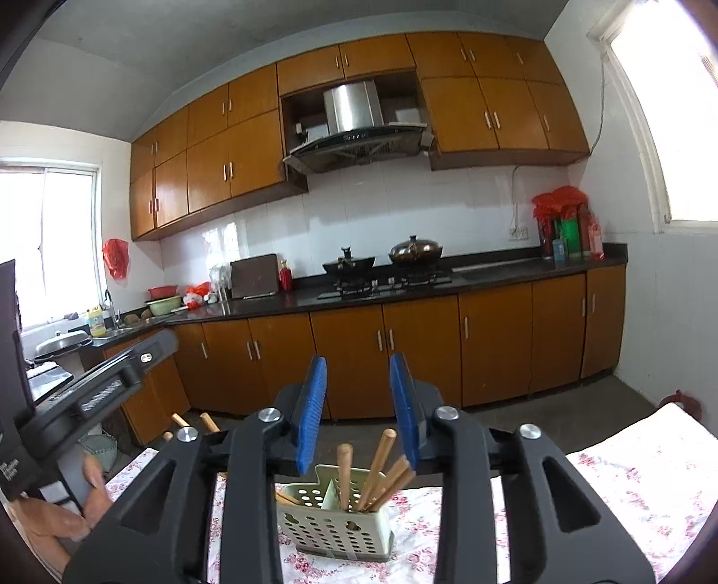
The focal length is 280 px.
Tell me how far into the scene the pale green perforated utensil holder seen at (x=337, y=524) sits, measured from the camera.
=> around 0.7 ft
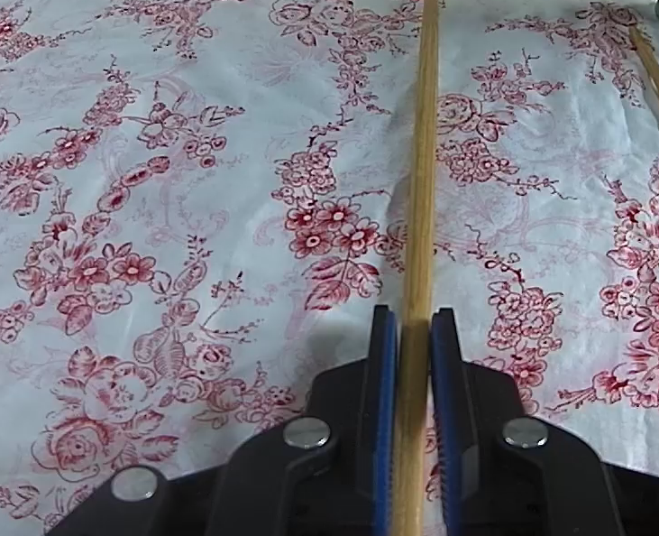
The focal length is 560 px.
Tell me how far into the scene the long bamboo chopstick seen at (x=425, y=163) sits, measured from the camera.
=> around 0.5 ft
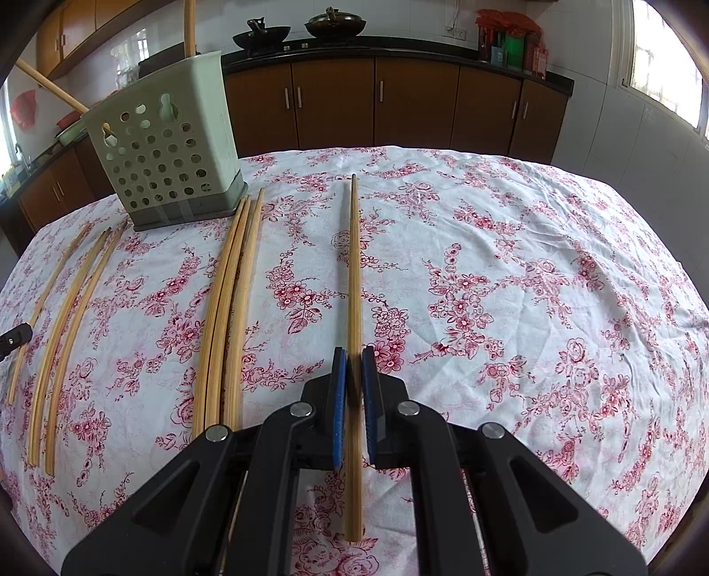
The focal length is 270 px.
Tell me how far into the scene the point at (x=400, y=240) sits, measured from the camera.
=> around 0.6 ft
